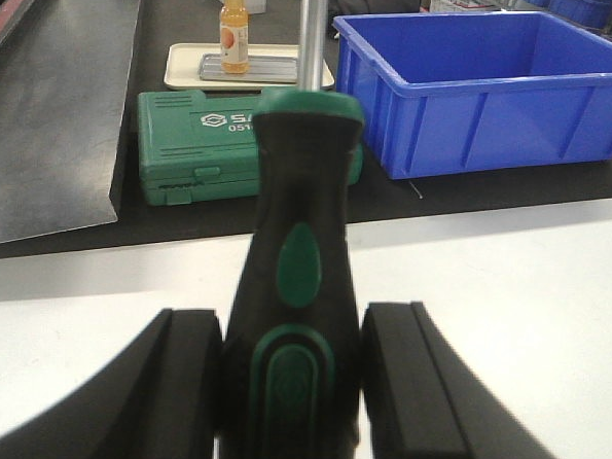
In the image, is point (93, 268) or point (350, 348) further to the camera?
point (93, 268)

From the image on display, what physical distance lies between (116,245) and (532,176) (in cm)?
70.6

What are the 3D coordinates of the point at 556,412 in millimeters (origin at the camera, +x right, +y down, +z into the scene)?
(276, 201, 580)

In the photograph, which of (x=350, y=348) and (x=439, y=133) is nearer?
(x=350, y=348)

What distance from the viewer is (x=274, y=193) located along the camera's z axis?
11.0 centimetres

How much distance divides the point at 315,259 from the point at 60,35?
140.5cm

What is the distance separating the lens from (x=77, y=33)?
1.277 meters

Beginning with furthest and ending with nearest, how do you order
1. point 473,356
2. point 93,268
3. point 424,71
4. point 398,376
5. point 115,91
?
point 424,71 > point 115,91 > point 93,268 > point 473,356 > point 398,376

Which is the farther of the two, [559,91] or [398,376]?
[559,91]

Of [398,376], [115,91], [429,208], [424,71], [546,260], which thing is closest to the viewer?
[398,376]

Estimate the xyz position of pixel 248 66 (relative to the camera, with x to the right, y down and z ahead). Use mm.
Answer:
(-136, -386, 1187)

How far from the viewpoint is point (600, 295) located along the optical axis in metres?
0.729

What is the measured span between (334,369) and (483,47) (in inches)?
44.86

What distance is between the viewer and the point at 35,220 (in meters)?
0.660

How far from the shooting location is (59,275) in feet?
2.267

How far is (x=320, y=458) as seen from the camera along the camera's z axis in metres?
0.101

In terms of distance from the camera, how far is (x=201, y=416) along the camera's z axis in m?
0.087

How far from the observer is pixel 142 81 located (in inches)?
43.35

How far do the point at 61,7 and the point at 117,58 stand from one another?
49.9 cm

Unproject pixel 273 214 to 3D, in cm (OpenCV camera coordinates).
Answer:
(-0.7, -0.3, 10.9)

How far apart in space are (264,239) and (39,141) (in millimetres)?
867

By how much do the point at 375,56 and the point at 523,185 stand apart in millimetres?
340

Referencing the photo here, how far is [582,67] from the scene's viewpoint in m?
0.994
